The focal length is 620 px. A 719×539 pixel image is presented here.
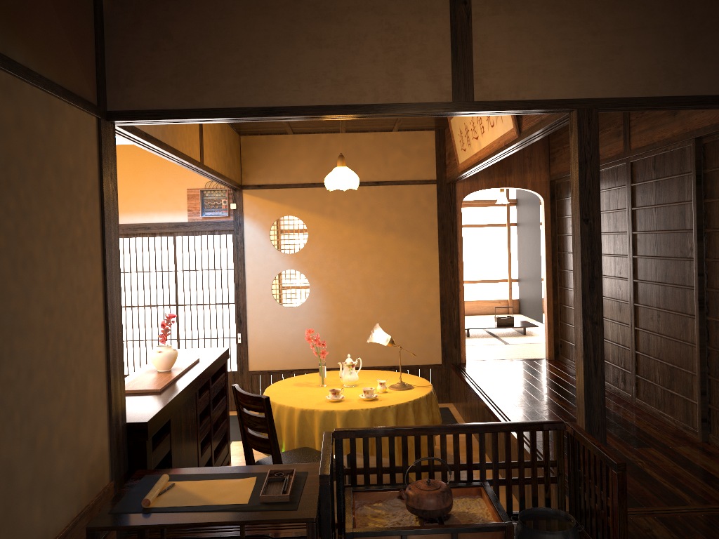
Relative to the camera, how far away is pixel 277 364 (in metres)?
6.88

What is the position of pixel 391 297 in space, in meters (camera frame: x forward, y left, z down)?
(6.90, -0.35, 0.52)

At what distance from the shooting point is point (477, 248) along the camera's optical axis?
1541 centimetres

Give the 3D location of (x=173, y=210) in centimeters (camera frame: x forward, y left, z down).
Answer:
(683, 204, -45)

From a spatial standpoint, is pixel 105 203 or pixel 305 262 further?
pixel 305 262

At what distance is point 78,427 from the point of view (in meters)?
2.57

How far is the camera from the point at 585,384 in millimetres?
3024

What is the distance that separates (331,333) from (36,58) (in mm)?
4940

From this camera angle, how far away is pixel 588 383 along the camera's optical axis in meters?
3.03

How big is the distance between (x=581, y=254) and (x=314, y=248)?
4165 mm

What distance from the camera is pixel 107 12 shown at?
295 cm

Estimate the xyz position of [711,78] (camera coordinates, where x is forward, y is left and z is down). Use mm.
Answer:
(3024, -1711, -839)

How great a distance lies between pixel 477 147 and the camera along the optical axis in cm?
512

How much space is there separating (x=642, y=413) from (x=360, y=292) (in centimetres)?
312

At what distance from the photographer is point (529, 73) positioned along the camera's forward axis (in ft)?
9.85

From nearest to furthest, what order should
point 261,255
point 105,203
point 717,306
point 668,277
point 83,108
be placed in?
point 83,108, point 105,203, point 717,306, point 668,277, point 261,255

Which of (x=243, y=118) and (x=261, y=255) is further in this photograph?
(x=261, y=255)

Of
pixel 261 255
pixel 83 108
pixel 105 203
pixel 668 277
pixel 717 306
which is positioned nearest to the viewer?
pixel 83 108

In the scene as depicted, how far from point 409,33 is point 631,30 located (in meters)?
1.08

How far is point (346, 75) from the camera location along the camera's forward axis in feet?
9.79

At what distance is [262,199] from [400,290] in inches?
71.9

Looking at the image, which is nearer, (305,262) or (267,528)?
(267,528)

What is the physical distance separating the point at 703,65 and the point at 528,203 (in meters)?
7.50
